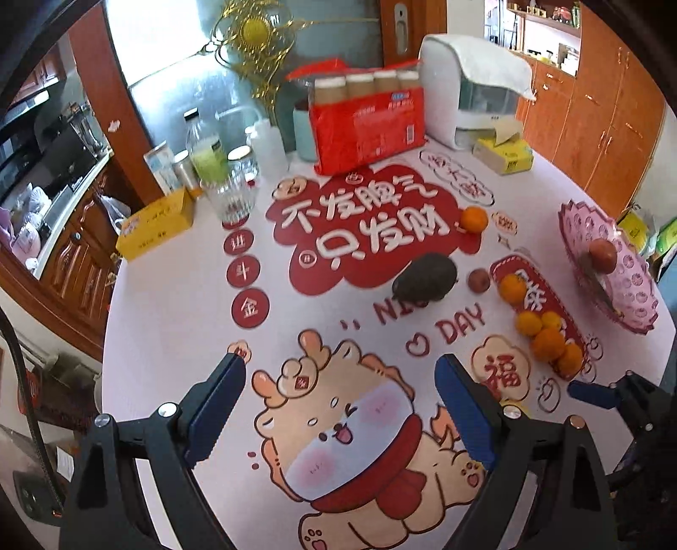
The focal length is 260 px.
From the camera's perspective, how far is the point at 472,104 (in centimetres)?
41.7

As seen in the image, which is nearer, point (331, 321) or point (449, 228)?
point (331, 321)

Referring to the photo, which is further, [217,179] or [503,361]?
[217,179]

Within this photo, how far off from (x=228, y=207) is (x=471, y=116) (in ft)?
1.781

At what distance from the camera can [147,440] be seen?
0.052 metres

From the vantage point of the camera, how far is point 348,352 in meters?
0.288

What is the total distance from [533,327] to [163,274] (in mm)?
572

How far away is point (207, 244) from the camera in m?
0.416

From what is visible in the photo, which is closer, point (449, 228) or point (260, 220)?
point (449, 228)

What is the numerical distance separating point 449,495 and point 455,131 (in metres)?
0.662

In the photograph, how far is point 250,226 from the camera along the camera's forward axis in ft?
1.399

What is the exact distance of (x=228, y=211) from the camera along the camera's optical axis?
16.87 inches

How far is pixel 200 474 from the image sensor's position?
21.3 centimetres

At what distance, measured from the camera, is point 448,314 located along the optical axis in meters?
0.301

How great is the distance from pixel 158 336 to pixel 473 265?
47.8 cm

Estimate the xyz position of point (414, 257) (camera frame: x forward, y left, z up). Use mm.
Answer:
(355, -109, 43)

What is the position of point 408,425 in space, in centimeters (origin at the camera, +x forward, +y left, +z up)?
(23.5, -7.3, -14.3)

